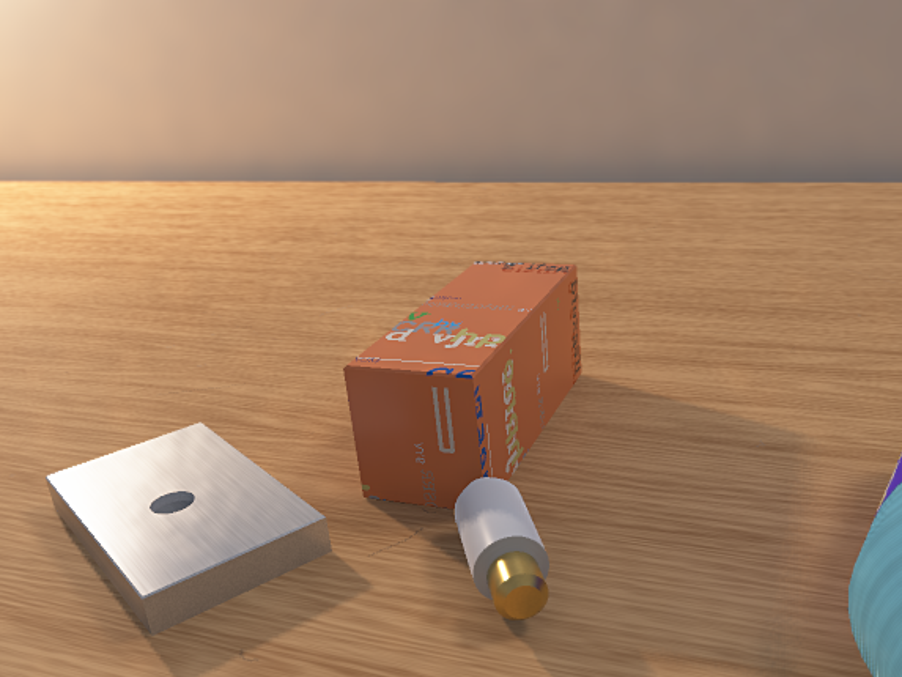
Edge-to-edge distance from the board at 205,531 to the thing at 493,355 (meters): 0.02
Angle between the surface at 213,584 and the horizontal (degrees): 90
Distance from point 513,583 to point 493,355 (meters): 0.08
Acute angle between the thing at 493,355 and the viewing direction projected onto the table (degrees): 25
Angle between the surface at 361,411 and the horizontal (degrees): 90
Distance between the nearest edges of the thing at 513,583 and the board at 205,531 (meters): 0.04
